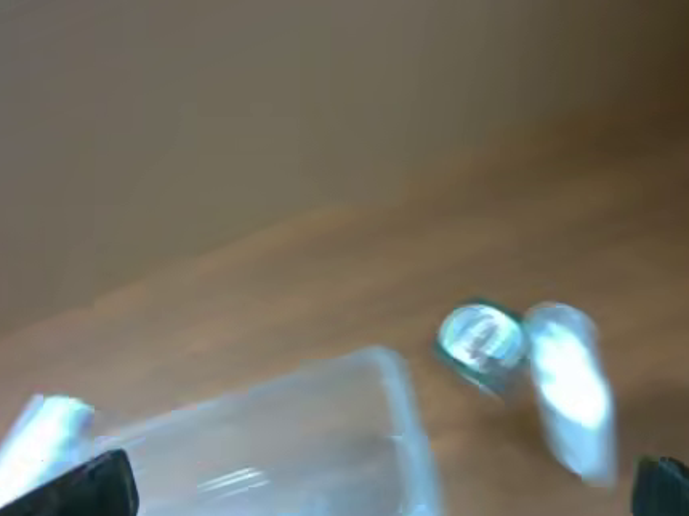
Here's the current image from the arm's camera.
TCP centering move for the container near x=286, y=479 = left: 0.094 meters / down: 0.255 meters
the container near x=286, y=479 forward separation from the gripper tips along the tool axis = 0.254 meters
